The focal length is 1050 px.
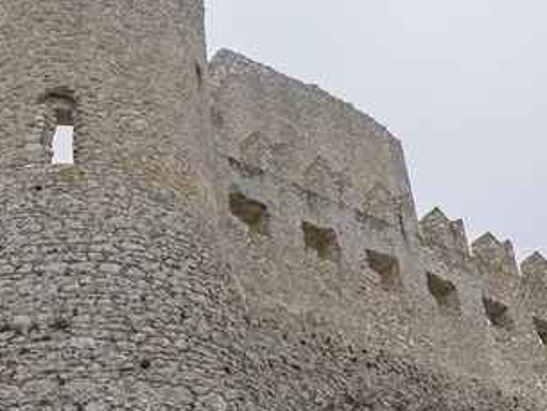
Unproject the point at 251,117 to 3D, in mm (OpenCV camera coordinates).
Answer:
(-401, -1652, 19809)

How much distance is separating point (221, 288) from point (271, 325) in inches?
100

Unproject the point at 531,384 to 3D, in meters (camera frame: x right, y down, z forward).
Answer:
(4.36, 3.04, 17.53)

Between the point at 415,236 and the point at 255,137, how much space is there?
136 inches

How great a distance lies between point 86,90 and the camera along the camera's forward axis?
40.3 feet

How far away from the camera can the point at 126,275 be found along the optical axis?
10.7 metres

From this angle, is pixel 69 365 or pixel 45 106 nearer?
pixel 69 365

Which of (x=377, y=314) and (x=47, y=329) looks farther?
(x=377, y=314)

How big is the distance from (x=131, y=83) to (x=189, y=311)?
10.8ft

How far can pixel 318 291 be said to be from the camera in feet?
49.4

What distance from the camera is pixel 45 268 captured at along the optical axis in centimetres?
1053

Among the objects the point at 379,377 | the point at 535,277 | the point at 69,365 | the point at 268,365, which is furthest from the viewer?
the point at 535,277

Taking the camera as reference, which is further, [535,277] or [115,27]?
[535,277]

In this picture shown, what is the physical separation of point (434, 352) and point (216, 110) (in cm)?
595

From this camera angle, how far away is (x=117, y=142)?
1200cm

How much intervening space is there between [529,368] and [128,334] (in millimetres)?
9796

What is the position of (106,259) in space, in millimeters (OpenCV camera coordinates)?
(-1665, 538, 10760)

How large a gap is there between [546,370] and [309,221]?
5.34 m

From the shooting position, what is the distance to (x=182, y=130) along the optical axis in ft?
41.9

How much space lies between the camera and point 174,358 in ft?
33.0

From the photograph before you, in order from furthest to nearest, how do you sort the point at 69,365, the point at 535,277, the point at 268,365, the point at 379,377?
the point at 535,277
the point at 379,377
the point at 268,365
the point at 69,365

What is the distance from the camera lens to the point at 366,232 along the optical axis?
17156 mm

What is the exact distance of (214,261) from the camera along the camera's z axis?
11.7 m
